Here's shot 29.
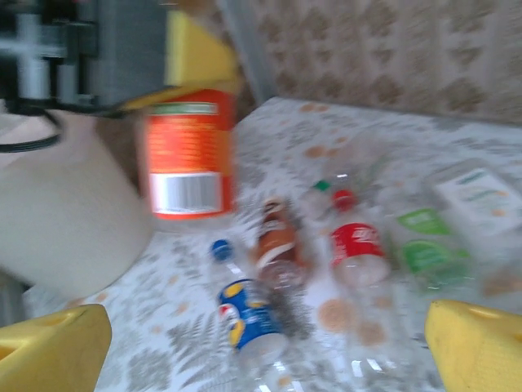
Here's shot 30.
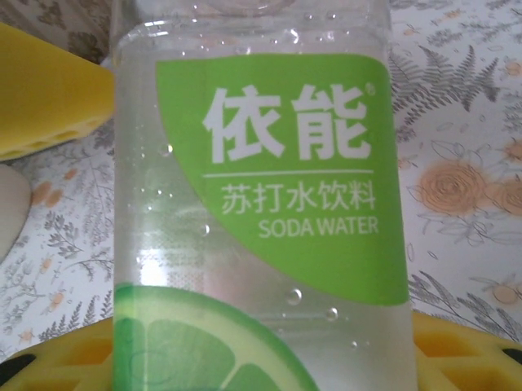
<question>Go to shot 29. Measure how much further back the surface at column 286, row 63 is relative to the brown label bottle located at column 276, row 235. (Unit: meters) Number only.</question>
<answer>0.391</answer>
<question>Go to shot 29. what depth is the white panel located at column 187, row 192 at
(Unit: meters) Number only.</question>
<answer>0.187</answer>
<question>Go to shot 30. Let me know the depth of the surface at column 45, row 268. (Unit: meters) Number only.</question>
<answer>0.362</answer>
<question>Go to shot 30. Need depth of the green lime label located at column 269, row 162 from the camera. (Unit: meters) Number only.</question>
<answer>0.050</answer>
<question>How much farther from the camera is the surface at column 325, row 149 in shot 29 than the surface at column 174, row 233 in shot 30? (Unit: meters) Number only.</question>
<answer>0.549</answer>
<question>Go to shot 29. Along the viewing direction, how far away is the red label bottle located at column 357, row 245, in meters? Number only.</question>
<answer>0.343</answer>
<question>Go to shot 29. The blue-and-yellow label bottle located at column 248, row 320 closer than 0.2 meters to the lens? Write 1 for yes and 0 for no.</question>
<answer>0</answer>
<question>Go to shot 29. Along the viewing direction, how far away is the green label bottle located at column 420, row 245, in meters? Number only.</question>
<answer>0.322</answer>
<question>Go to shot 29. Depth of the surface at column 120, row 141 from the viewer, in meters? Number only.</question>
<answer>0.690</answer>
